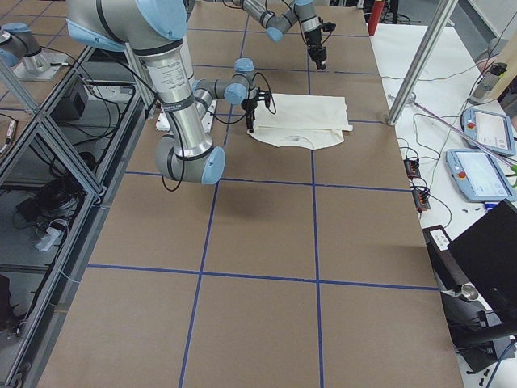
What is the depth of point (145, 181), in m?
1.24
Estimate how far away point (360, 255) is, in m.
1.06
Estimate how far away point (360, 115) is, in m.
1.49
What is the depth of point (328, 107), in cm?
151.4
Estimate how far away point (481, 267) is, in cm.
90.3
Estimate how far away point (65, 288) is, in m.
1.82
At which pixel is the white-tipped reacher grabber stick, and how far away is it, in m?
(436, 116), 1.590 m
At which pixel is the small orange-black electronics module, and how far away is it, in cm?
(411, 166), 138.4 cm
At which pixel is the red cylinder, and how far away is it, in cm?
(376, 12), 199.2 cm
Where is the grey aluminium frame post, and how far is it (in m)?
(443, 14), 1.022 m
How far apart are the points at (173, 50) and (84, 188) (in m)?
1.72
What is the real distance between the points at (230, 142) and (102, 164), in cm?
134.3
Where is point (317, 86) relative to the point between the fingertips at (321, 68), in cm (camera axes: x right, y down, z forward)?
1.5, 3.1, 17.4
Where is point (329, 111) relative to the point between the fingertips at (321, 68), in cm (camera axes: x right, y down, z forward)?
5.2, 19.5, 5.2
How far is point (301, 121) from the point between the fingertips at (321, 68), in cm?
27.8
